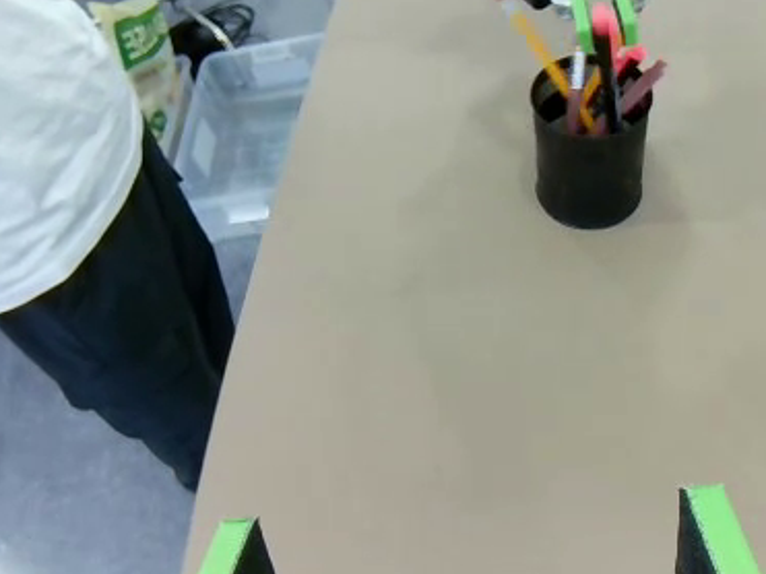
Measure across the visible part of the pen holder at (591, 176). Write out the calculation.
Physical size ≈ 7.6 cm
Edges: (537, 148), (644, 159)
Size in pixels = sqrt((644 - 537)^2 + (159 - 148)^2) = 108 px
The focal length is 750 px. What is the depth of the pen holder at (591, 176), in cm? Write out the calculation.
Distance = focal length * physical size / size in pixels = 750 * 7.6 / 108 = 52.8 cm
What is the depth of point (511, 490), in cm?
46.0
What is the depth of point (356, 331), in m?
0.528
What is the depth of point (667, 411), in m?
0.474
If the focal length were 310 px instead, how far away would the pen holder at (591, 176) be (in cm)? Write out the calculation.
Distance = focal length * physical size / size in pixels = 310 * 7.6 / 108 = 21.8 cm
